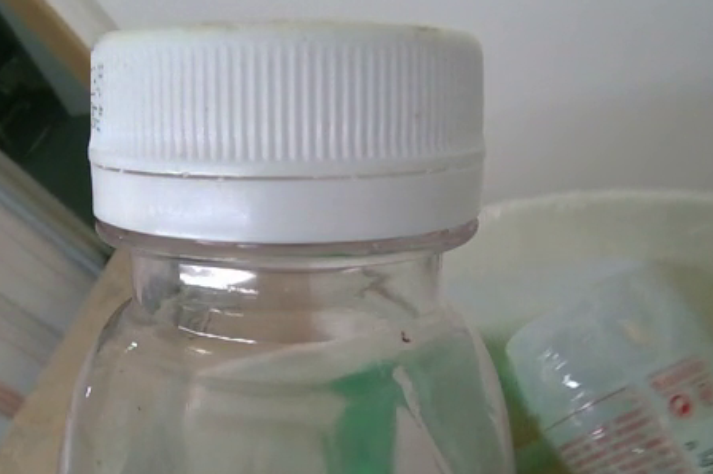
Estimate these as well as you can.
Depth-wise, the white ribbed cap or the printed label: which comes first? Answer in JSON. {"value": "white ribbed cap"}
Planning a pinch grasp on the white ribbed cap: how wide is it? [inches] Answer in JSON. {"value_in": 0.8}
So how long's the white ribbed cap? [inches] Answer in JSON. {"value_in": 1.7}
